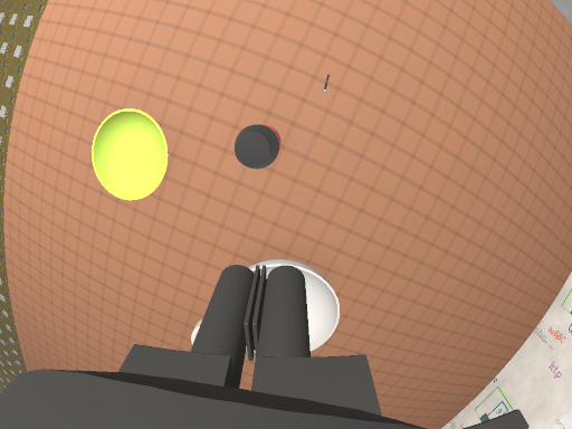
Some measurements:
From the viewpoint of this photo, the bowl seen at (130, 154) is 13.3 inches away.
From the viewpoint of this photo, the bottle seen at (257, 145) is 9.2 inches away.
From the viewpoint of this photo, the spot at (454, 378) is 18.6 inches away.
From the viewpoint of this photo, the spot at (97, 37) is 11.4 inches away.
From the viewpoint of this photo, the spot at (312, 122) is 13.0 inches away.
